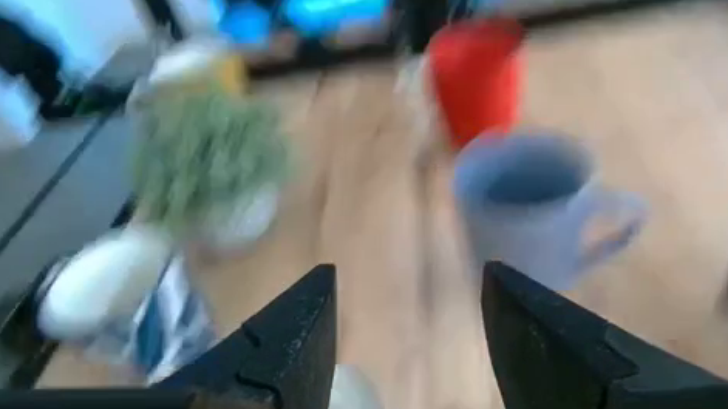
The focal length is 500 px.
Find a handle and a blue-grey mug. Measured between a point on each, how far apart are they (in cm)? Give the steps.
Handle: at (628, 206), depth ≈ 40.8 cm
Blue-grey mug: at (532, 198), depth ≈ 36.6 cm
Gap across the image ≈ 9.3 cm
Depth gap = 40.8 − 36.6 = 4.2 cm
Total distance = √(gap across the image² + depth gap²) = √(9.3² + 4.2²) = 10.2 cm
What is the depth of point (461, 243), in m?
0.42
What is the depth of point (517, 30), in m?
0.68
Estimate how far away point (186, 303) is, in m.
0.33
